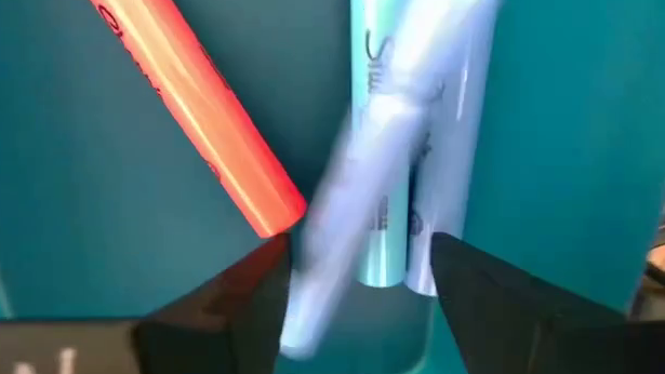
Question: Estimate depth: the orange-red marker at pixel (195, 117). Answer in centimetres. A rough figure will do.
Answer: About 9 centimetres.

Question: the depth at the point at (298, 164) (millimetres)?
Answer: The depth is 120 millimetres.

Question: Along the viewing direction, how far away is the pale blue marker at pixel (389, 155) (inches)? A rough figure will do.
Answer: Looks like 4 inches.

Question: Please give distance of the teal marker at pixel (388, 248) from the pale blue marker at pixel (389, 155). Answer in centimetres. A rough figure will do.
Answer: Around 3 centimetres.

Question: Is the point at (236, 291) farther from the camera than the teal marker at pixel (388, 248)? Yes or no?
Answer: No.

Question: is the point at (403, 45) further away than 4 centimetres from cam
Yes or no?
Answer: Yes.

